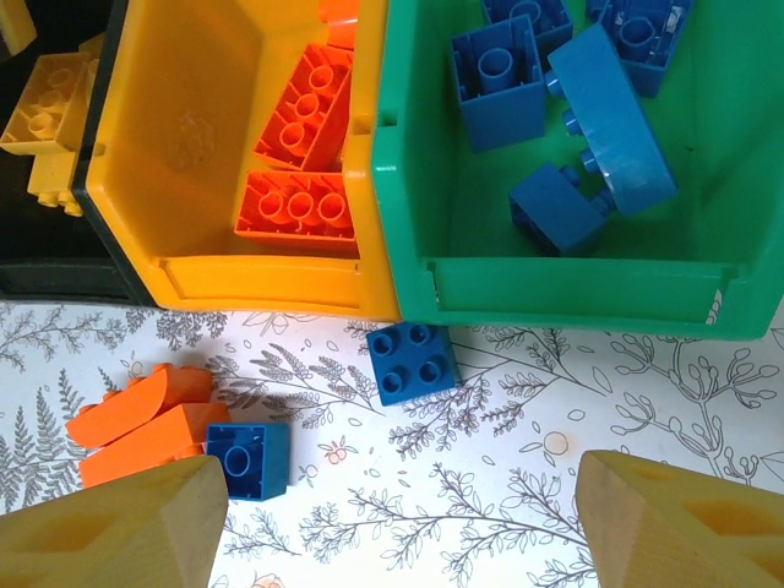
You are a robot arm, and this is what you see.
[request] Would cropping away the right half of this picture keep the part of the green bin at pixel [551, 294] in view?
[reply] no
[request] If the camera turned toward the orange-yellow bin at pixel [185, 136] and badly overshot, from which edge of the view would the orange-yellow bin at pixel [185, 136] leave, left or right?
[reply] right
